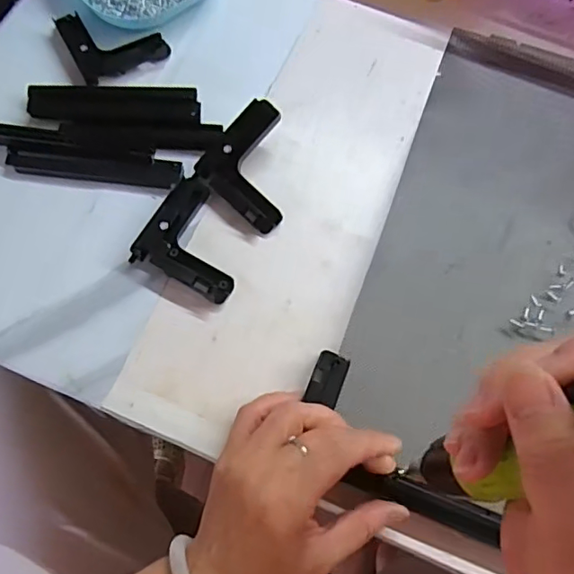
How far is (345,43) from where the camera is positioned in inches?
18.37

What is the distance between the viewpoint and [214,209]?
0.399 metres

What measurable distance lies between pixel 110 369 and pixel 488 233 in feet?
0.965

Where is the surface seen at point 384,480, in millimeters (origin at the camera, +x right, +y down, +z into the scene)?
(59, 117, 336)

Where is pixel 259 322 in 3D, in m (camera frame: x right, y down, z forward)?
(-0.020, 0.025, 0.379)

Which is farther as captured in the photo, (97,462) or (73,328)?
(97,462)

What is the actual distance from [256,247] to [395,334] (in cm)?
11.6

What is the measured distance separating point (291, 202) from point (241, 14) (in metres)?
0.183

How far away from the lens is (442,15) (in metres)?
0.485

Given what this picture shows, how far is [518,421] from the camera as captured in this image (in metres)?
0.183

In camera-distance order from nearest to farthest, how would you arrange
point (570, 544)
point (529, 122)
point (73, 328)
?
point (570, 544), point (73, 328), point (529, 122)

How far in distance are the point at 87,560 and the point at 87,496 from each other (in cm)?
5.1

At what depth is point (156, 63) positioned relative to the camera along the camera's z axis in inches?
17.35

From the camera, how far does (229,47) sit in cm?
45.0

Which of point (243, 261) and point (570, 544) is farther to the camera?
point (243, 261)

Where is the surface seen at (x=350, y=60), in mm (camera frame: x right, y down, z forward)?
(55, -194, 463)

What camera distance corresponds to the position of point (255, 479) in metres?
0.293

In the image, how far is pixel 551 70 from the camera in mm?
473

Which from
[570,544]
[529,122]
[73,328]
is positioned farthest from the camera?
[529,122]

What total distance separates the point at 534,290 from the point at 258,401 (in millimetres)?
222

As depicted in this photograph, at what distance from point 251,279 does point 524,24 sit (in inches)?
13.57

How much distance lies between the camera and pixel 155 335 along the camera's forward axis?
0.367 m

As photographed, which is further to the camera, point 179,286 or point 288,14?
point 288,14
